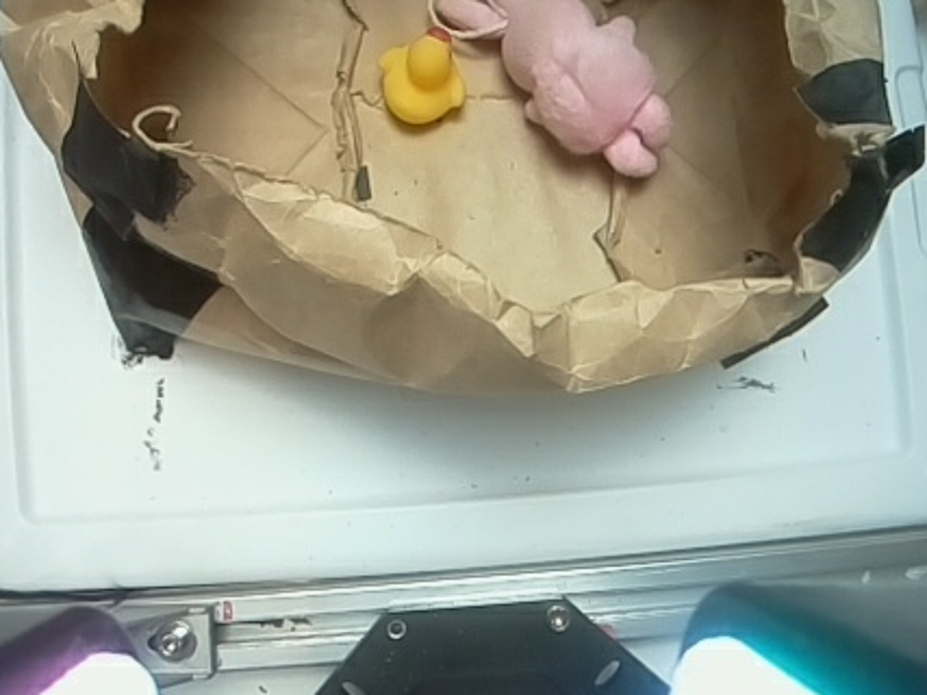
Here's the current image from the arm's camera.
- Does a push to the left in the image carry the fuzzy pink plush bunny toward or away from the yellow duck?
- toward
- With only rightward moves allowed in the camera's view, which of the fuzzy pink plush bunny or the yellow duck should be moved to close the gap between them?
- the yellow duck
